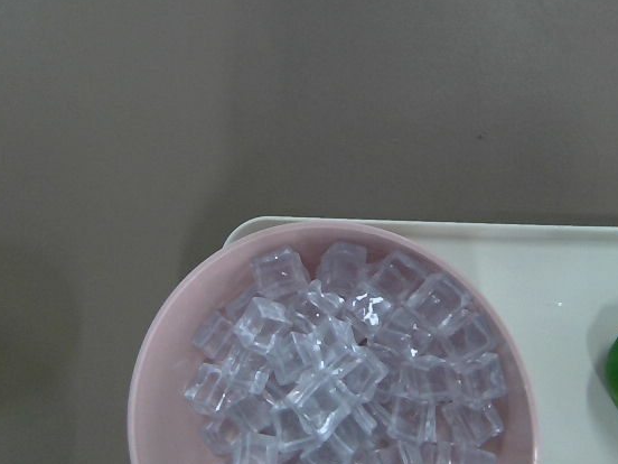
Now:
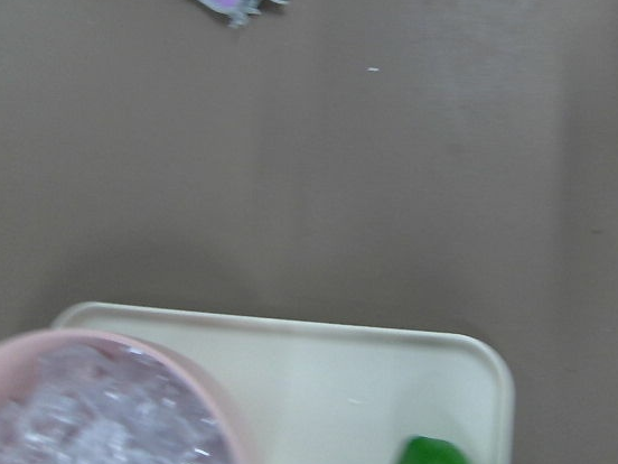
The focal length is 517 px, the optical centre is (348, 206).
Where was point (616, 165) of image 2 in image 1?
out of view
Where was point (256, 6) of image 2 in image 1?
out of view
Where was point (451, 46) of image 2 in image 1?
out of view
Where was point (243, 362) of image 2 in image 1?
hidden
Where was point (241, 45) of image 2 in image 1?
out of view
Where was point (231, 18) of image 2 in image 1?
out of view
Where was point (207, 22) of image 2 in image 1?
out of view
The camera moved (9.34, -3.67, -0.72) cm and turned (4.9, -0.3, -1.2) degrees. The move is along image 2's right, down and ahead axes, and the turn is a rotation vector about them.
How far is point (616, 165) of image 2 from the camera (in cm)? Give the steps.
In image 1: out of view, so can't triangulate
Depth ≈ 32.7 cm
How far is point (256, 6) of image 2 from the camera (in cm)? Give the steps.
In image 1: out of view, so can't triangulate
Depth ≈ 37.9 cm
